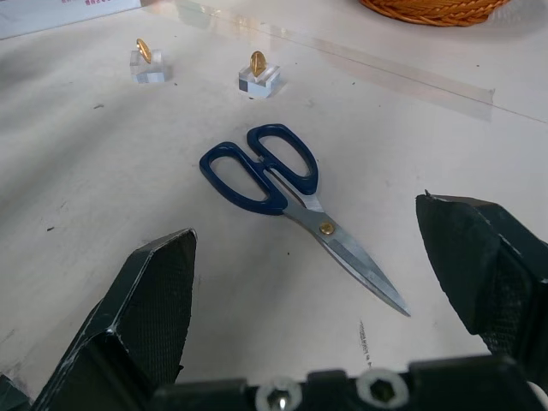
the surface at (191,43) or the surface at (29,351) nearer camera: The surface at (29,351).
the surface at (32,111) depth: 25.3 cm.
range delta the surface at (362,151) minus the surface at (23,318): 10.1 cm.
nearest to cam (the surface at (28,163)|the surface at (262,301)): The surface at (262,301).
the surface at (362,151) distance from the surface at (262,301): 14.9 cm.
